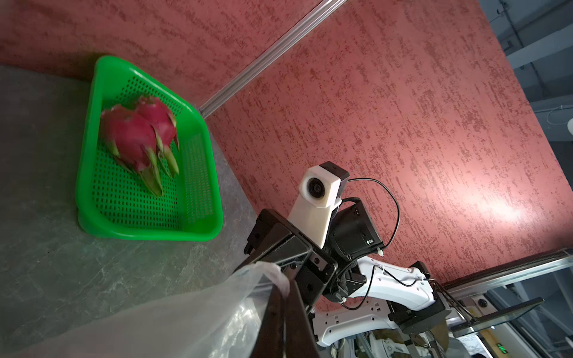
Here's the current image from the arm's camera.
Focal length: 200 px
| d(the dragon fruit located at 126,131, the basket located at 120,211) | 144 millimeters |
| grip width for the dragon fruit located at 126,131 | 89 millimeters |
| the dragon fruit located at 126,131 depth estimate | 379 millimeters |
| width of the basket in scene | 284 millimeters |
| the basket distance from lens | 381 millimeters |
